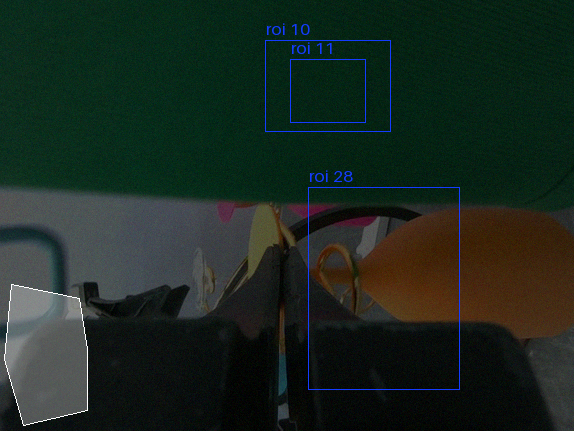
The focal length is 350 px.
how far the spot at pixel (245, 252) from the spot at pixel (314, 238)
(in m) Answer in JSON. {"result_m": 0.290}
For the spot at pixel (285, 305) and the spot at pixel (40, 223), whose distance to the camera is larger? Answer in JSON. {"result": "spot at pixel (40, 223)"}
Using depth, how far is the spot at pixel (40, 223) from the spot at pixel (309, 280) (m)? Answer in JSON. {"result_m": 0.882}
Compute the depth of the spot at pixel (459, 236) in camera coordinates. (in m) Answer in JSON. {"result_m": 0.180}
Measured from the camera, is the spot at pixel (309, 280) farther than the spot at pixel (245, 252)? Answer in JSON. {"result": false}
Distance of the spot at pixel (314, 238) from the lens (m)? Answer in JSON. {"result_m": 0.738}
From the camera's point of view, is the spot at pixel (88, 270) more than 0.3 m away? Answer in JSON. {"result": true}
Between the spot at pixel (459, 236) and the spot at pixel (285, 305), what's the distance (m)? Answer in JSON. {"result_m": 0.128}
